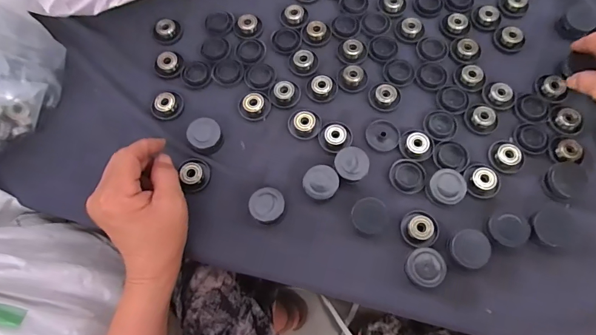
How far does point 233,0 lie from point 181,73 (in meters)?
0.107

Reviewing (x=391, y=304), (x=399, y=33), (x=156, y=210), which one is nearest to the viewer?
(x=156, y=210)

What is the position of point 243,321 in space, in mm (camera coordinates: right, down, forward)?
(-57, 161, 392)

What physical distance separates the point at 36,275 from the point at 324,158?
0.280m

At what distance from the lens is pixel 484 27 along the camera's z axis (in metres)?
0.423

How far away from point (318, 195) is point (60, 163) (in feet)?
0.879

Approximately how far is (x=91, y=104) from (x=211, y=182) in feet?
0.528

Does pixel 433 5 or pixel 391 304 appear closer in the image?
pixel 391 304

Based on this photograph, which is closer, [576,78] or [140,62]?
[576,78]

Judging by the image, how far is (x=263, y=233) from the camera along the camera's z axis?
352 millimetres

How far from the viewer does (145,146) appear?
1.066 feet

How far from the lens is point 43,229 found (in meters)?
0.374

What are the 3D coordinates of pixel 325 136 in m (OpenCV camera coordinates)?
(0.028, -0.030, 0.374)

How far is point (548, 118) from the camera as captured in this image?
0.380 metres

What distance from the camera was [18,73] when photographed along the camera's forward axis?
1.066ft

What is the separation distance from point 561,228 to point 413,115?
0.545ft

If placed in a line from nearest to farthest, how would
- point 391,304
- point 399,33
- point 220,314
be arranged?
point 391,304, point 220,314, point 399,33

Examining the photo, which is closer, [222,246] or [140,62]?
[222,246]

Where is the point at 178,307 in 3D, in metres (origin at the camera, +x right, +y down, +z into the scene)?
(-0.125, 0.147, 0.395)

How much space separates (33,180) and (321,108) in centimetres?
30.5

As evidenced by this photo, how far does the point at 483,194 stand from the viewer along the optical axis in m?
0.357

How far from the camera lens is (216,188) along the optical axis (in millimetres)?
367

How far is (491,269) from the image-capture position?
1.093 feet
